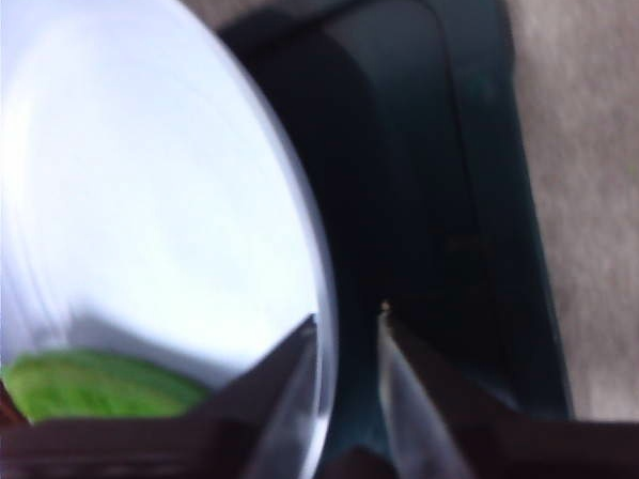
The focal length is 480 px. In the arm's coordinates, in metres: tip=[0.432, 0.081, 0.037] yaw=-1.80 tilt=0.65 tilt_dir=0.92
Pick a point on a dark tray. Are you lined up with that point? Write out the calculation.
Dark tray: pixel (383, 74)
Where the gripper would land if lowered straight down: (354, 348)
Offset right in the picture ≈ 0.001 m
Offset up in the picture ≈ 0.070 m
Picture right, in the arm's axes = (cos(yaw), sin(yaw)) = (cos(-1.80), sin(-1.80)) = (-0.227, -0.974)
Picture up, in the arm's axes = (-sin(yaw), cos(yaw)) = (0.974, -0.227)
Move = offset right * picture right + offset up * picture up = 0.001 * (-0.227, -0.974) + 0.070 * (0.974, -0.227) = (0.068, -0.017) m
Target = tip + move = (0.432, 0.081) + (0.068, -0.017) = (0.500, 0.064) m
Distance to move = sqrt(0.068^2 + (-0.017)^2) = 0.070 m
Lined up (within 0.02 m)? 0.070 >= 0.02, so no
